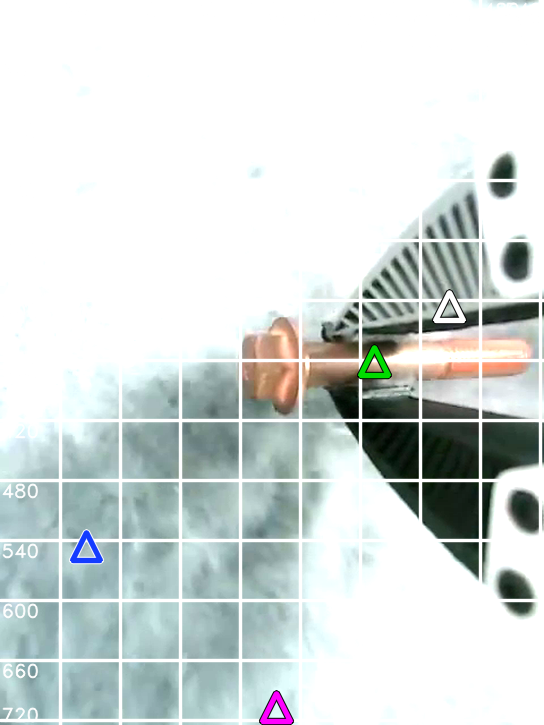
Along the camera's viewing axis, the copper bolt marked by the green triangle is 4.7 inches out.
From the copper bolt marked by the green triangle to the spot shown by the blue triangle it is 3.0 inches.
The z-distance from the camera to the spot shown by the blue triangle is 4.5 inches.
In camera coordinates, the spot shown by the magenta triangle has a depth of 4.5 inches.
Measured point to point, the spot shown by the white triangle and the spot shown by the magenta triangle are 3.8 inches apart.
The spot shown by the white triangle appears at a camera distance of 3.5 inches.
